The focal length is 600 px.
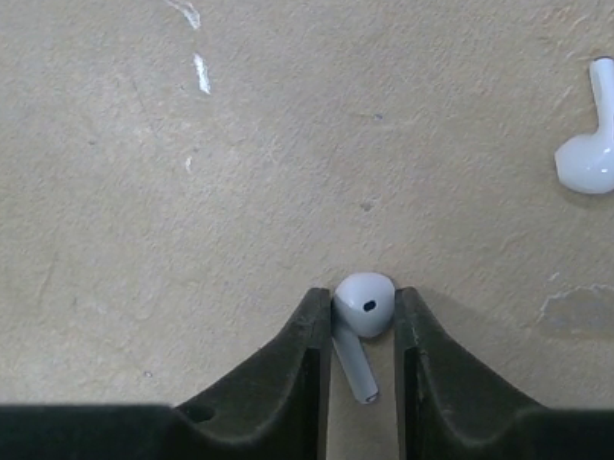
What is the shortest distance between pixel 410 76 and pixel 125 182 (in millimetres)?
78

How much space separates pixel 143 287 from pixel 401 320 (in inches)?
2.85

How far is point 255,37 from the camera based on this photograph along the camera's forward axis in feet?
0.505

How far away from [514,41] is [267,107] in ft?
0.211

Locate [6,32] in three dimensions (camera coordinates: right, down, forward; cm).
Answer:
(-7.7, -5.1, 16.2)

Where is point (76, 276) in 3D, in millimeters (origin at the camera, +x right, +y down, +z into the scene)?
(-60, 12, 163)

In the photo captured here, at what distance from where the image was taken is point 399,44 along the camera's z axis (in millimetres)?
149

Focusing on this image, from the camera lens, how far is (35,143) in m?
0.162

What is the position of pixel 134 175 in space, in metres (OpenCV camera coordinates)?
(-0.044, -0.014, 0.159)

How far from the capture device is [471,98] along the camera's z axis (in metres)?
0.147

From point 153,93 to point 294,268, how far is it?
0.058 metres

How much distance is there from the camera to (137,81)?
6.23 inches

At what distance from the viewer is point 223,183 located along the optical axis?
0.156 metres

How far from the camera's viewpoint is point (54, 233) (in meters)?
0.163

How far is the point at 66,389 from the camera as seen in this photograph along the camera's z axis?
0.539 feet

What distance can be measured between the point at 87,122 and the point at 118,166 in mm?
14

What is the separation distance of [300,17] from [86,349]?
0.103m

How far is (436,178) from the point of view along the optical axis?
0.149 metres
